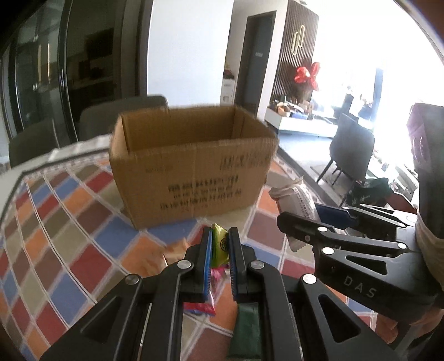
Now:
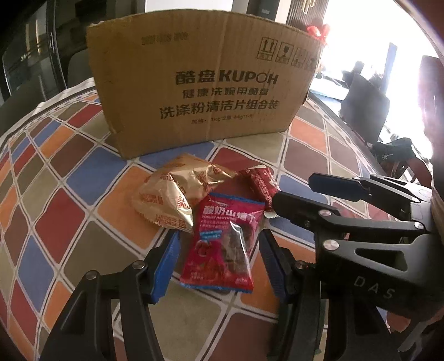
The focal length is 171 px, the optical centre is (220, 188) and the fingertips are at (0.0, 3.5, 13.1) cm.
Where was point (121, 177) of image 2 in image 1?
[135, 242]
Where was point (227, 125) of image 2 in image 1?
[205, 209]
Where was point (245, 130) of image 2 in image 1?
[219, 210]
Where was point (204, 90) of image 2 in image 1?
[187, 193]
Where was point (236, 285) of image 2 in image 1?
[205, 310]
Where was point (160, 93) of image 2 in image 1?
[159, 197]
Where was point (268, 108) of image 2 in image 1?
[234, 196]
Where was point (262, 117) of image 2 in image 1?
[231, 201]
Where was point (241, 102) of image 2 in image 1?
[213, 196]
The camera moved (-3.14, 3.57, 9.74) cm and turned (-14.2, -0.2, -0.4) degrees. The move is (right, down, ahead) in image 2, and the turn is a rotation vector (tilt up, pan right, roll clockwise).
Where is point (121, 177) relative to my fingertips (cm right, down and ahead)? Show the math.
In image 1: (135, 242)
Lens distortion: too large to triangulate
Estimated depth ≈ 15.9 cm
Right of the camera ≈ -10.4 cm
Down from the camera ≈ -1.2 cm
From the fingertips = (right, down, depth) − fingertips = (-10.4, -1.2, 15.9) − (0.0, 3.5, 13.1) = (-10.4, -4.7, 2.8) cm
Between the fingers? no
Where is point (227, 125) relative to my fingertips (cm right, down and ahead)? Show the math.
In image 1: (205, 209)
Lens distortion: too large to triangulate
Estimated depth ≈ 18.4 cm
Right of the camera ≈ 0.8 cm
Down from the camera ≈ -7.2 cm
From the fingertips = (right, down, depth) − fingertips = (0.8, -7.2, 18.4) − (0.0, 3.5, 13.1) = (0.8, -10.7, 5.3) cm
Between the fingers? no
